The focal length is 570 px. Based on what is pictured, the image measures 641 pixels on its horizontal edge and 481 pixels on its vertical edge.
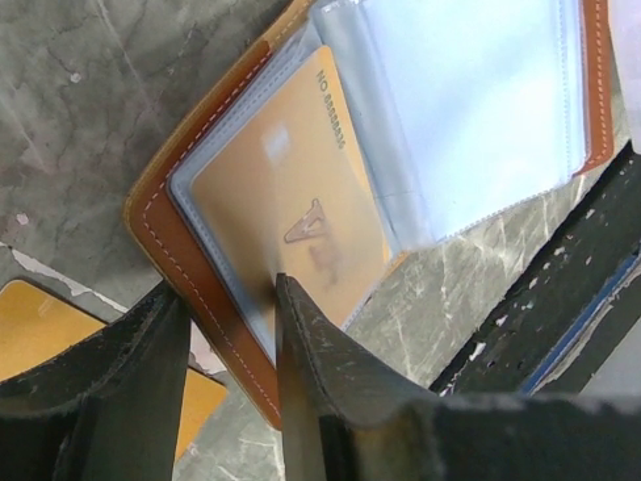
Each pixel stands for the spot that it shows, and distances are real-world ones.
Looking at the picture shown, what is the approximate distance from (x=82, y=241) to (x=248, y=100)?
5.7 centimetres

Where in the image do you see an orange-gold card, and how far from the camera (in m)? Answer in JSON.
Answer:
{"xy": [292, 189], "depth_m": 0.147}

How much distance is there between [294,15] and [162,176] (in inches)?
2.32

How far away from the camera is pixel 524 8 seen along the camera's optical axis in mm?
161

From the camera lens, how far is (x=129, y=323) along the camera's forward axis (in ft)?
0.33

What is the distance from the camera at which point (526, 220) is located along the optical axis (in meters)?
0.25

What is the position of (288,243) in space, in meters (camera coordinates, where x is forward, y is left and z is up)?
(0.152, 0.009, -0.001)

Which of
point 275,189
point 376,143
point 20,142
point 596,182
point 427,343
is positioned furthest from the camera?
point 596,182

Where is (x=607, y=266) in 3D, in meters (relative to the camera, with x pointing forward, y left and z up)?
(0.309, -0.146, -0.013)

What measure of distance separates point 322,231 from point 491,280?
0.400 feet

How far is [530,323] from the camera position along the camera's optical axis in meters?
0.29

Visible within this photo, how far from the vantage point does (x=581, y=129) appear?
0.628 ft

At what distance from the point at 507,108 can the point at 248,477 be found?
163mm

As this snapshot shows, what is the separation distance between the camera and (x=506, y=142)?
0.18 metres

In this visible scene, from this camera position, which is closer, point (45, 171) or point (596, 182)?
point (45, 171)

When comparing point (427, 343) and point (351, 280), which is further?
point (427, 343)

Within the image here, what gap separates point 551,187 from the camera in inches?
7.97

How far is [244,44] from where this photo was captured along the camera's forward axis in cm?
14.3
